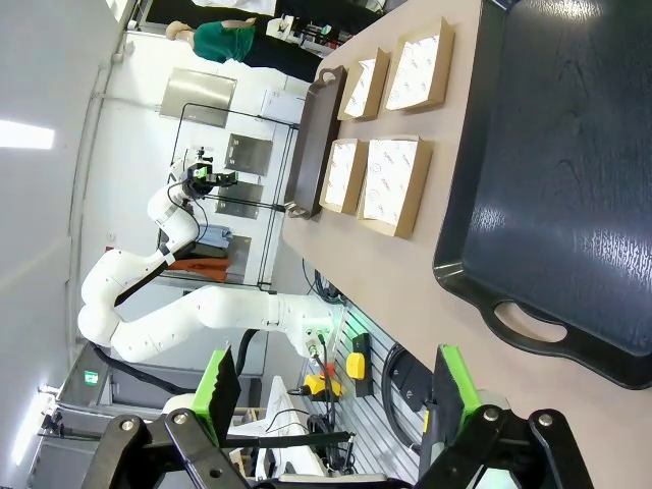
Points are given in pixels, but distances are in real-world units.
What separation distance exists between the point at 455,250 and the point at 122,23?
462.7 cm

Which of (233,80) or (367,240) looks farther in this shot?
(233,80)

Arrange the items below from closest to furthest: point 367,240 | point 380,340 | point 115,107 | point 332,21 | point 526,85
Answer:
point 526,85
point 367,240
point 380,340
point 332,21
point 115,107

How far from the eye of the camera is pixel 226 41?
7.726 feet

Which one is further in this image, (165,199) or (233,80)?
(233,80)

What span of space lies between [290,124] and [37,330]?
3.51 metres

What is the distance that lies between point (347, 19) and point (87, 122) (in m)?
2.94

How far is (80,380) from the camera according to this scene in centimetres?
342.1

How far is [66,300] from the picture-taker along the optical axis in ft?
11.19

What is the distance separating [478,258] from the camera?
0.38 metres

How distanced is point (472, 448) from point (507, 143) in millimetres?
356

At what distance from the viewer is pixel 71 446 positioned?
2483mm

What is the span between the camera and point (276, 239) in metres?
4.35

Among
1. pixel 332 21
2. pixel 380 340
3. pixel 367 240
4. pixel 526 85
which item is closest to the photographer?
pixel 526 85

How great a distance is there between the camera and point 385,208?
21.37 inches

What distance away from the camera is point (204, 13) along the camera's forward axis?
139.10 inches

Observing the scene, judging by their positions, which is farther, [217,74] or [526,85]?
[217,74]

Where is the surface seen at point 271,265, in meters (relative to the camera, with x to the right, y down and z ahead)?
(-0.711, 0.149, 4.376)

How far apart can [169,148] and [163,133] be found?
0.600 feet

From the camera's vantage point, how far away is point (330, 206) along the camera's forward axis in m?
0.75

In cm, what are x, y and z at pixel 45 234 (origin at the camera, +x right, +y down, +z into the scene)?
(-265.7, -16.8, 271.6)

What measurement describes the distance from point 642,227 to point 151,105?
173.31 inches

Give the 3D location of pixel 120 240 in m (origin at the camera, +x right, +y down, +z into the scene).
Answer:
(-2.420, -0.138, 3.788)
